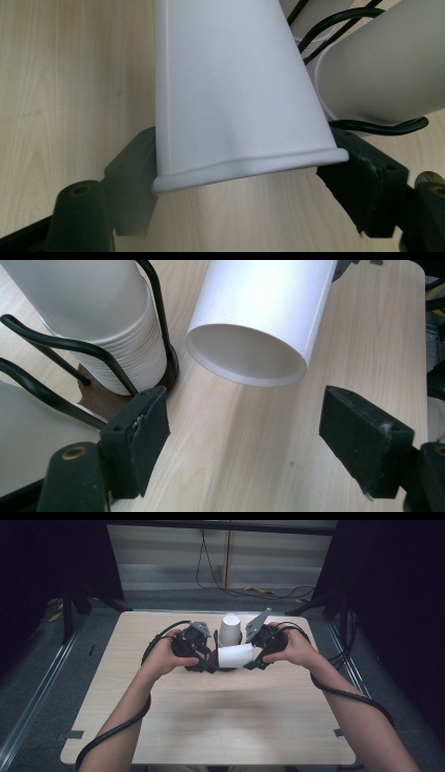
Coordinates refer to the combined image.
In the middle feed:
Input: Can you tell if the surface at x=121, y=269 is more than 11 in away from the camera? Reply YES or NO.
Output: NO
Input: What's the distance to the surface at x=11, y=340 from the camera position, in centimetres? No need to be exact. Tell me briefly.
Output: The estimated depth of the surface at x=11, y=340 from the camera is 26 cm.
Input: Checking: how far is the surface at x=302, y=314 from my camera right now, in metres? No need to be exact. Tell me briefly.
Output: The surface at x=302, y=314 appears at a camera distance of 0.08 m.
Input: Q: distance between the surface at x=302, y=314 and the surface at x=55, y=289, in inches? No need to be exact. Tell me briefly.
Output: Taking depth into account, the surface at x=302, y=314 and the surface at x=55, y=289 are 5 in apart.
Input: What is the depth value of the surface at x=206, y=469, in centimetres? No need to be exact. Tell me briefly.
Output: The camera is separated from the surface at x=206, y=469 by 23 cm.
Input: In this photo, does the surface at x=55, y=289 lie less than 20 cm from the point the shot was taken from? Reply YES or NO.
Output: YES
